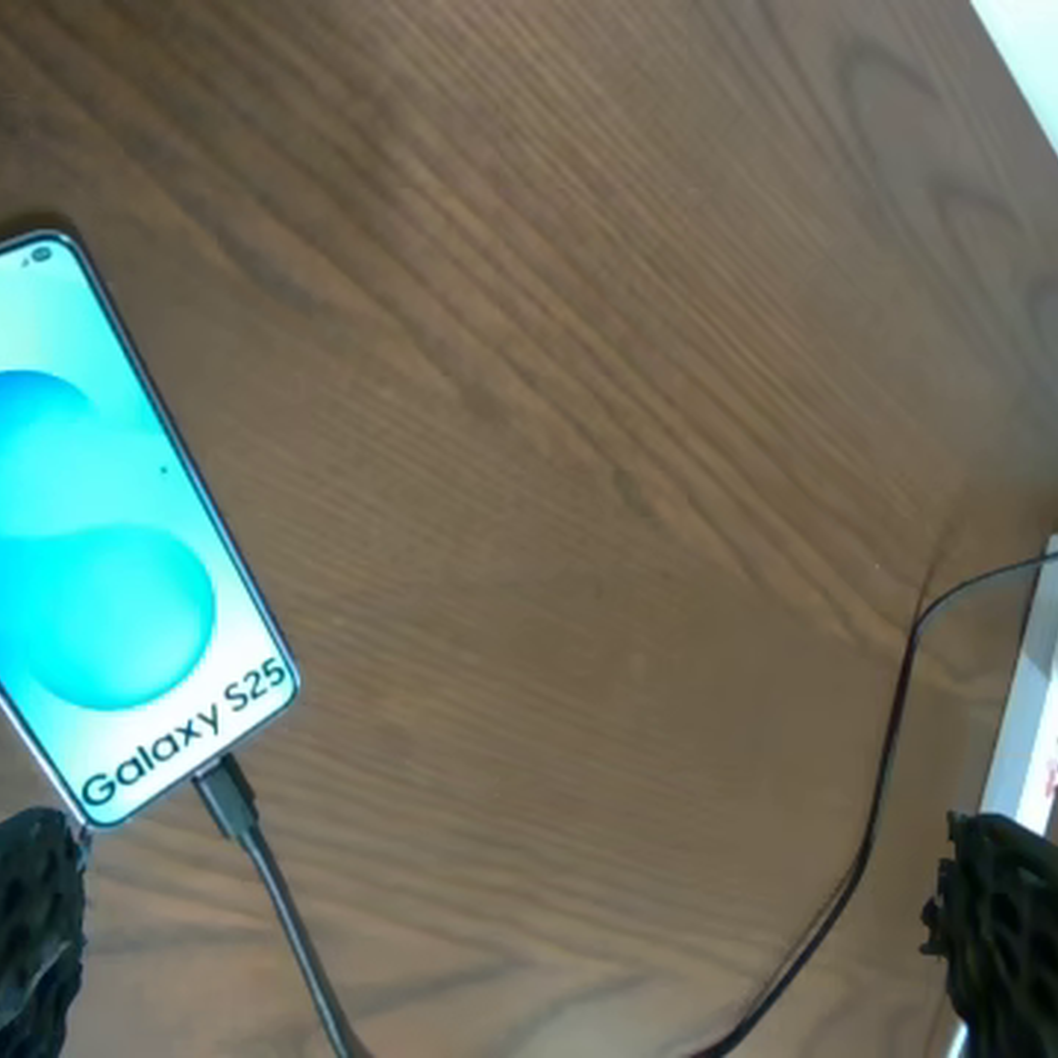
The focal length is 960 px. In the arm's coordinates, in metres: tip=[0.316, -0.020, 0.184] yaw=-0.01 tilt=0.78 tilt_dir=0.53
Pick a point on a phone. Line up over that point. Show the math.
Phone: pixel (45, 530)
Spot straight below the gripper: (14, 614)
Gap right in the image ≈ 0.008 m
Gap up in the image ≈ 0.020 m
Image right, in the arm's axes = (cos(yaw), sin(yaw)) = (cos(-0.01), sin(-0.01)) = (1.000, -0.010)
Image up, in the arm's axes = (-sin(yaw), cos(yaw)) = (0.010, 1.000)
Move = gap right × image right + gap up × image up = 0.008 × (1.000, -0.010) + 0.020 × (0.010, 1.000) = (0.008, 0.020) m
Goal = tip + move = (0.316, -0.020) + (0.008, 0.020) = (0.324, 0.000) m
Distance to move = √(0.008² + 0.020²) = 0.022 m
Already lined up (within 0.02 m)? 0.022 ≥ 0.02, so no
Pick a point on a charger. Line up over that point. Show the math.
Charger: pixel (230, 794)
Spot straight below the gripper: (14, 614)
Gap right in the image ≈ 0.059 m
Gap up in the image ≈ -0.060 m
Image right, in the arm's axes = (cos(yaw), sin(yaw)) = (cos(-0.01), sin(-0.01)) = (1.000, -0.010)
Image up, in the arm's axes = (-sin(yaw), cos(yaw)) = (0.010, 1.000)
Move = gap right × image right + gap up × image up = 0.059 × (1.000, -0.010) + (-0.060) × (0.010, 1.000) = (0.058, -0.061) m
Goal = tip + move = (0.316, -0.020) + (0.058, -0.061) = (0.374, -0.081) m
Distance to move = √(0.058² + (-0.061)²) = 0.084 m
Already lined up (within 0.02 m)? 0.084 ≥ 0.02, so no
